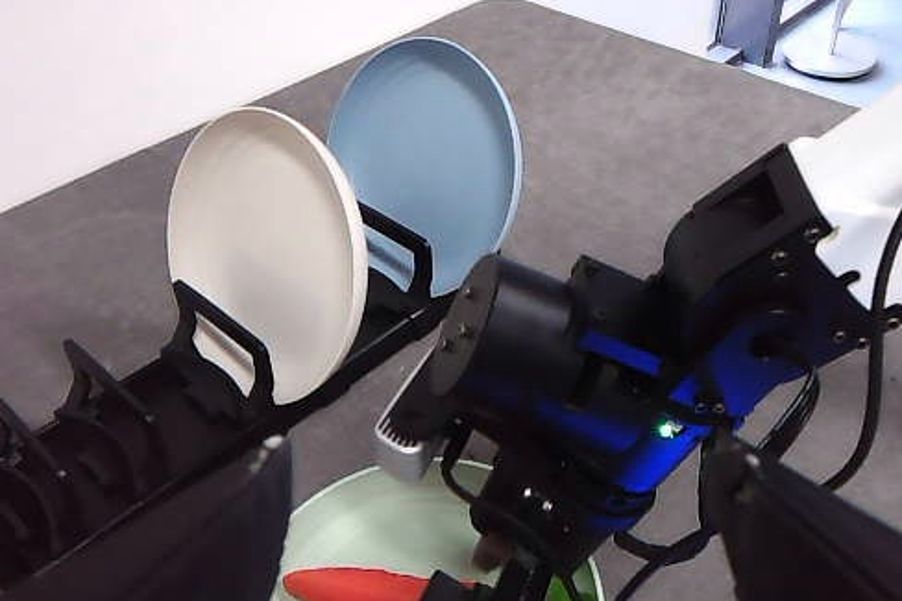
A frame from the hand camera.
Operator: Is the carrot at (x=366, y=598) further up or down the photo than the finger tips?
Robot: down
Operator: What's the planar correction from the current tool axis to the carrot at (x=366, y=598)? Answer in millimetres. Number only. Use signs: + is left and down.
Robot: (73, 245)
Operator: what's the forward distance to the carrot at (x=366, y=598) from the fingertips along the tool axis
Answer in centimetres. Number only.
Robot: 25.8
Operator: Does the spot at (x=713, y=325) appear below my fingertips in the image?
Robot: no
